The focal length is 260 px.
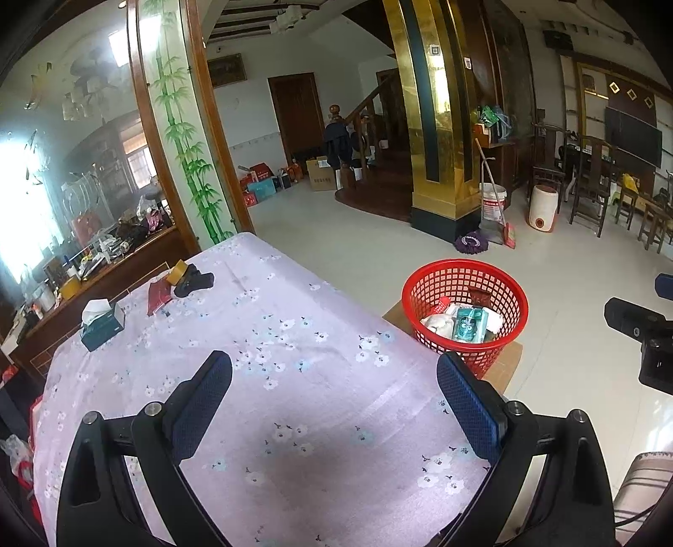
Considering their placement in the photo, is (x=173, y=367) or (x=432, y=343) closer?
(x=432, y=343)

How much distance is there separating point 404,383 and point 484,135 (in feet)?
7.025

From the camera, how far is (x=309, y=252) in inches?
88.57

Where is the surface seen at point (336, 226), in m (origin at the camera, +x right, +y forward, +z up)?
(0.013, 2.557, 0.533)

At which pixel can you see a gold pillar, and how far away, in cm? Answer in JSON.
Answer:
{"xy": [438, 126], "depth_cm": 150.8}

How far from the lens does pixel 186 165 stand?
2.953 ft

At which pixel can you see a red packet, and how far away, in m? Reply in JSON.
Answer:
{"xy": [159, 296], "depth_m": 0.573}

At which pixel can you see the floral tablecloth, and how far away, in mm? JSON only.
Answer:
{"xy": [269, 358], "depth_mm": 378}

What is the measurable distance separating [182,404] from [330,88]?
5.753 m

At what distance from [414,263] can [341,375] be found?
161.0 cm

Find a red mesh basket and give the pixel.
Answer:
(465,313)

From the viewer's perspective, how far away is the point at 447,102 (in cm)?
133.2

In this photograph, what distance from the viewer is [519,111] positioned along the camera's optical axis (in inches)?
98.86

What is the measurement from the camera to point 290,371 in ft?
1.155

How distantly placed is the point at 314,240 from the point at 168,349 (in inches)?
80.20

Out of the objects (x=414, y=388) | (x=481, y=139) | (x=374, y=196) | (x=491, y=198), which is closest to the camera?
(x=414, y=388)

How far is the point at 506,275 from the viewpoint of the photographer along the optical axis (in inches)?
14.89

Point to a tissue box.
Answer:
[101,324]

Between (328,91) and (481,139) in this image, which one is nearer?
(481,139)

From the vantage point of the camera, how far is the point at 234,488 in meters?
0.213

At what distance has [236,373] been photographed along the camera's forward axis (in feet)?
1.194

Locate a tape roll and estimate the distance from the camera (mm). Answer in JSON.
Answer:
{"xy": [179, 271], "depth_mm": 627}

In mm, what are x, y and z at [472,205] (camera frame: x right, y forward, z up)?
(1160, 1901, 626)
